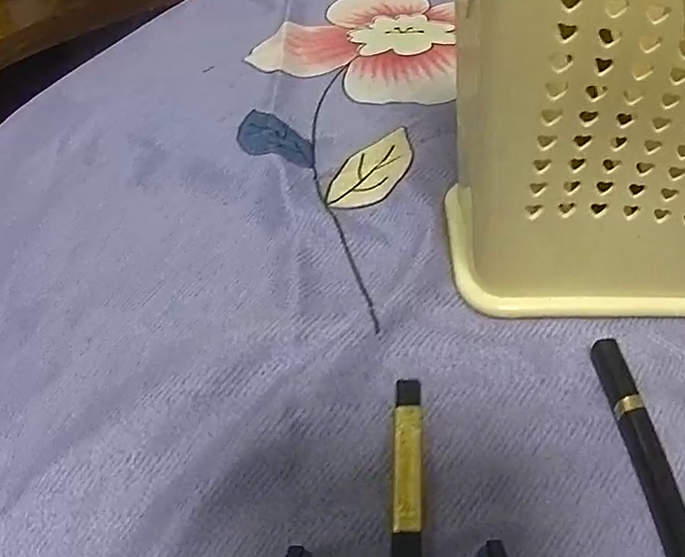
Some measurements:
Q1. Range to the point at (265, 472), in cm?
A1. Roughly 13.5 cm

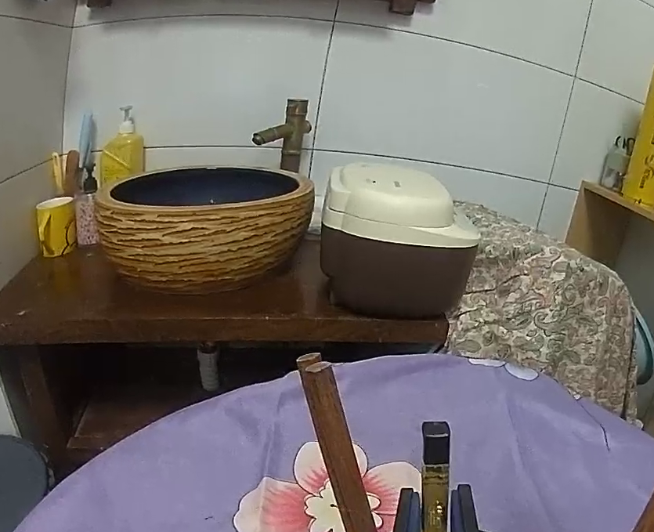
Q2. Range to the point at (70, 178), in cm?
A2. Roughly 94.2 cm

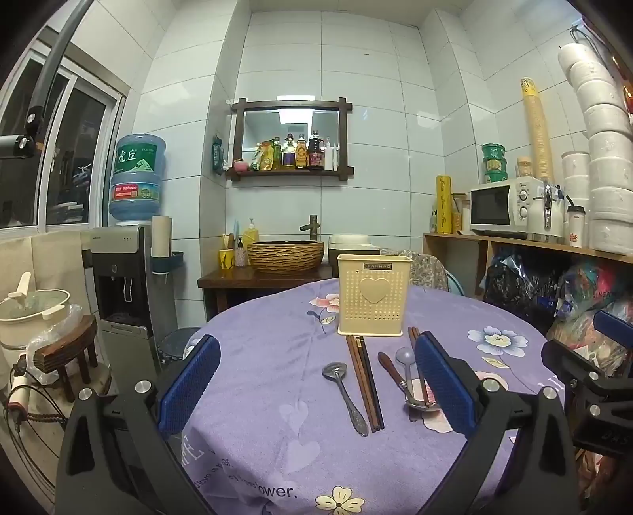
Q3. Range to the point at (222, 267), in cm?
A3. Roughly 127.8 cm

